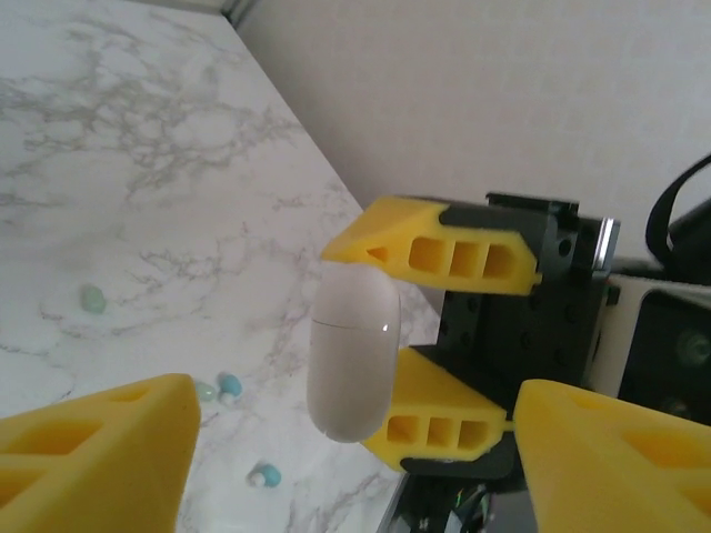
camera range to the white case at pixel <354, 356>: 93 mm
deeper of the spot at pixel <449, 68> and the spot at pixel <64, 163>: The spot at pixel <449, 68>
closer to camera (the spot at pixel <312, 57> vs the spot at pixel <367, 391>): The spot at pixel <367, 391>
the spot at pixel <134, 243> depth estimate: 414 mm
